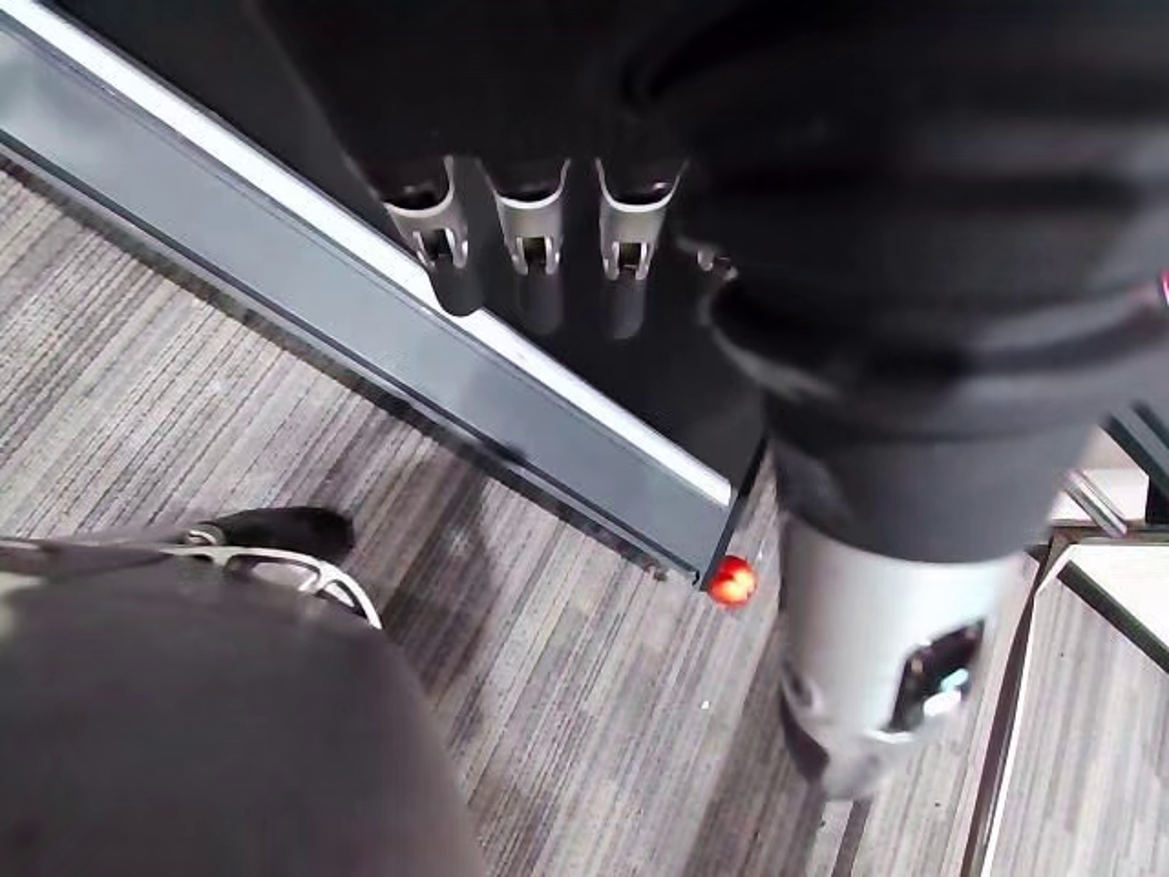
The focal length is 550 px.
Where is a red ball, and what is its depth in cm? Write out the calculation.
Location: (731, 581)
Endpoints: (723, 605), (746, 559)
Size in pixels = √((746 - 723)² + (605 - 559)²) = 51 px
True size ≈ 5.6 cm
Depth = focal length × true size / size in pixels = 550 × 5.6 / 51 = 60.4 cm
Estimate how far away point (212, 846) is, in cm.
11.8
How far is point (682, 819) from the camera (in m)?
0.606
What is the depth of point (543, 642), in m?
0.582
